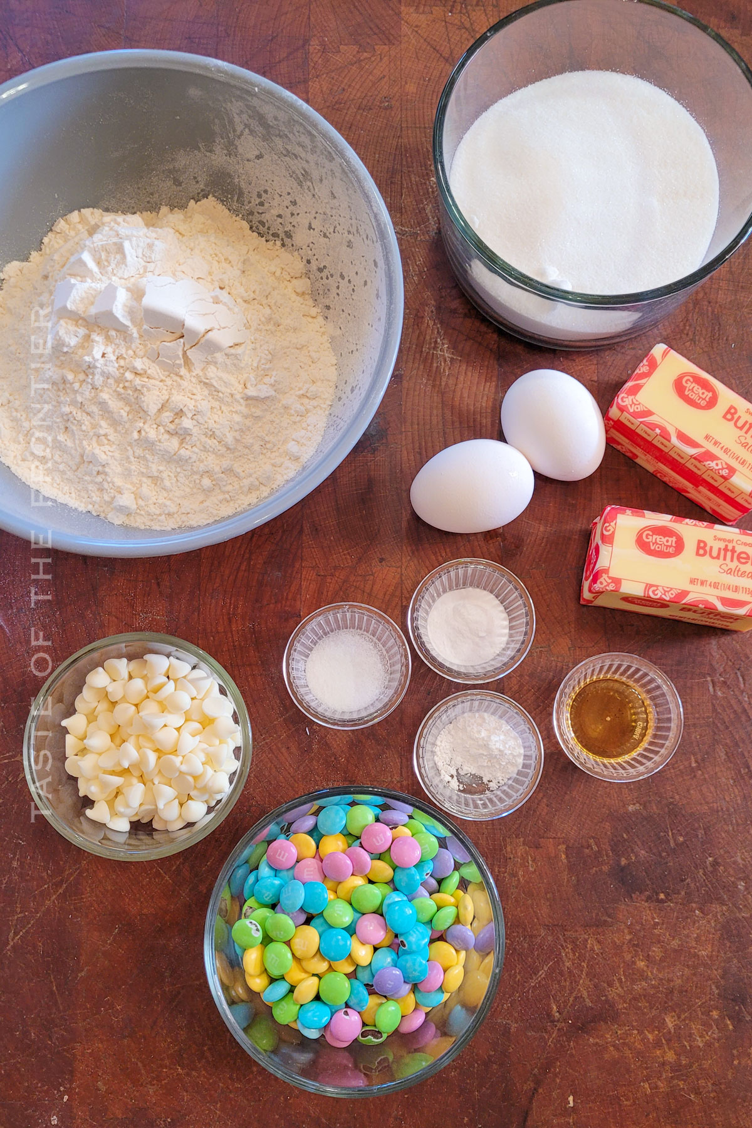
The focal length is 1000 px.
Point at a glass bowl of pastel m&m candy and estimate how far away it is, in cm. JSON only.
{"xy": [353, 941], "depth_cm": 41.8}
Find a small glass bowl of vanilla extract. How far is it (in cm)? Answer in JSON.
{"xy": [618, 717], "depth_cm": 47.7}
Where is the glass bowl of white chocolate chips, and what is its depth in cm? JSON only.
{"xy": [136, 747], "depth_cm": 43.2}
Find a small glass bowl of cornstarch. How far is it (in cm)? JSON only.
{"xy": [478, 755], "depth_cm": 45.6}
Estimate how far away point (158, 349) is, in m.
0.407
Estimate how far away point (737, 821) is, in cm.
46.5
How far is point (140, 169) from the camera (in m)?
0.459
